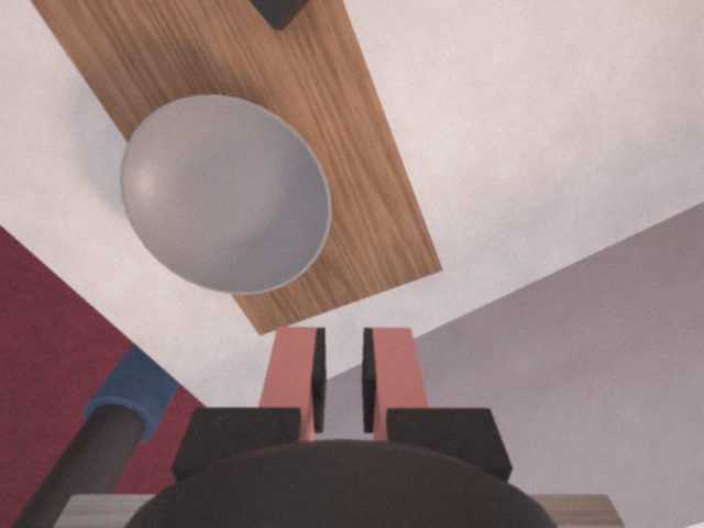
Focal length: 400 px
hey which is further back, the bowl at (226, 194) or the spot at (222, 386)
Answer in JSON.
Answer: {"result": "spot at (222, 386)"}
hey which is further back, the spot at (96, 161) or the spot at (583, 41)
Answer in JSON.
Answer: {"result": "spot at (96, 161)"}
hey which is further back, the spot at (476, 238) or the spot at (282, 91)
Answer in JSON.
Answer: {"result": "spot at (476, 238)"}
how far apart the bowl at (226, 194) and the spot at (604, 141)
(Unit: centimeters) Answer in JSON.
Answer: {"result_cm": 35.3}
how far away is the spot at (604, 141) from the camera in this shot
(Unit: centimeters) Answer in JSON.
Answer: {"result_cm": 36.1}
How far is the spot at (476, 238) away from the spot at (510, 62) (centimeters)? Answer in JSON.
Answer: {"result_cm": 16.1}
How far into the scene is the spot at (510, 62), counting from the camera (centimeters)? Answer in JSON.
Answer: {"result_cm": 33.1}
